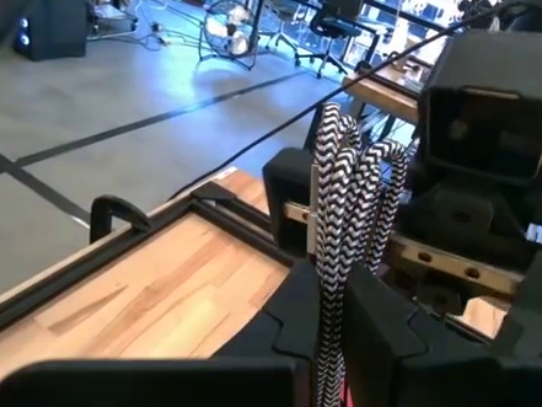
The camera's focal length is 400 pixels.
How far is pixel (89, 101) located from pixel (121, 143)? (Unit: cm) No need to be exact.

It's about 58 cm.

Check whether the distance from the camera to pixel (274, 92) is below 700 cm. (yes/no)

Yes

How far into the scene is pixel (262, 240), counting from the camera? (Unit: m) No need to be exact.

Roughly 0.67 m.

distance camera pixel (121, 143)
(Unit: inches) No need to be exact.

Pixel (121, 143) sits about 99 in away.

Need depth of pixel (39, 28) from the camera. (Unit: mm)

Looks like 3054 mm.

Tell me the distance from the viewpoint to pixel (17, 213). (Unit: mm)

It's roughly 1804 mm from the lens.

